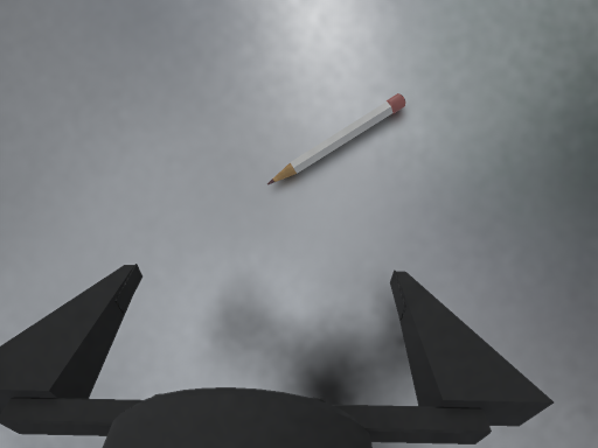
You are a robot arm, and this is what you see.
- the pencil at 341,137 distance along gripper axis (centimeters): 8.2
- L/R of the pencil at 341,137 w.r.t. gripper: right
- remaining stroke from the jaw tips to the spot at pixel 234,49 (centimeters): 16.9
